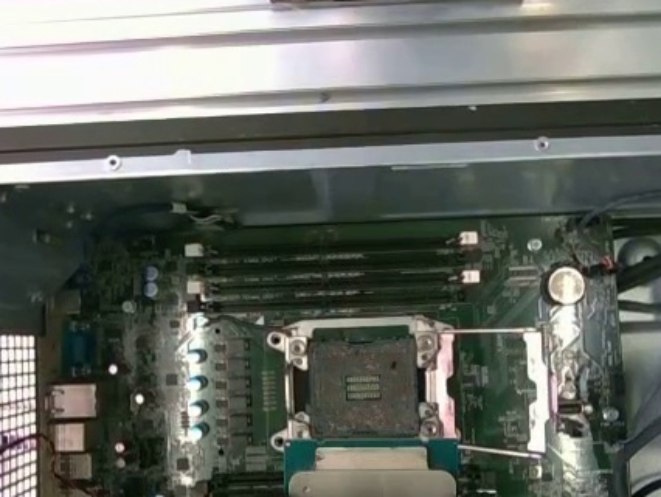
Identify the one closer to the camera: the cpu cover @ (537, 376) or point (135, 55). cpu cover @ (537, 376)
Identify the one closer to the camera: point (44, 137) or point (241, 44). point (44, 137)
Identify the one closer to the camera: point (45, 22) or point (148, 152). point (148, 152)
Report the point-to-point distance between the cpu cover @ (537, 376) and point (148, 152). Report lengths in millimeters. No need to be exact. Just the number. 216
Compute the depth of point (418, 429) in camera coordinates. Report lengths in millimeters. No need to be exact. Just the number. 325
